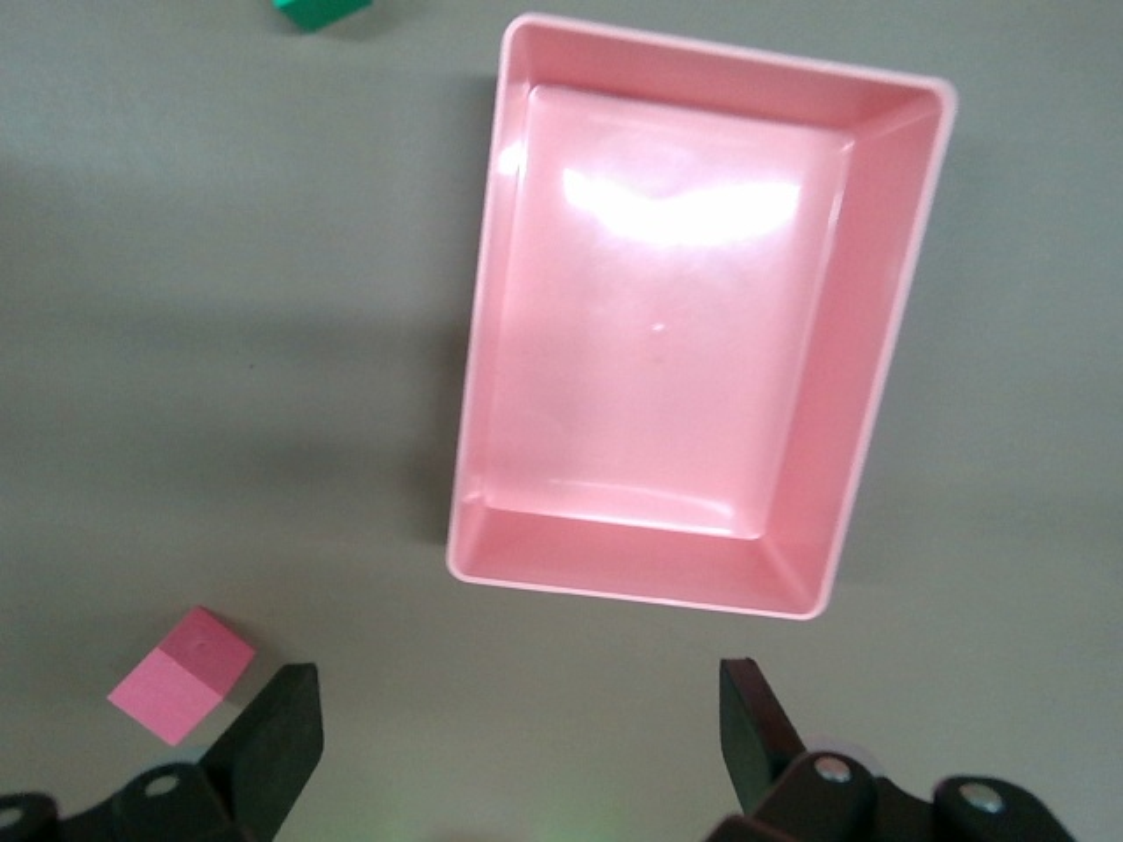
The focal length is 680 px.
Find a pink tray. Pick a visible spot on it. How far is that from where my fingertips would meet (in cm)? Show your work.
Where the fingertips would meet: at (521, 671), depth ≈ 16.4 cm
Pink tray: at (708, 209), depth ≈ 46.6 cm
Forward = object depth - fingertip depth = 46.6 - 16.4 = 30.2 cm
Right of the fingertips ≈ 10.9 cm
Down from the fingertips ≈ -20.7 cm
Straight-line distance = sqrt(forward^2 + right^2 + down^2) = sqrt(30.2^2 + 10.9^2 + (-20.7)^2) = 38.2 cm
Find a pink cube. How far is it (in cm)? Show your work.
Location: (188, 674)
Edge pixels: (155, 649), (214, 706)
Apparent size = sqrt((214 - 155)^2 + (706 - 649)^2) = 82 px
Actual size ≈ 5.9 cm
Distance from the camera = focal length * actual size / apparent size = 680 * 5.9 / 82 = 48.9 cm
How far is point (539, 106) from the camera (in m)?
0.447
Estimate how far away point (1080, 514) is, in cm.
52.7
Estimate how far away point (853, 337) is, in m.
0.433
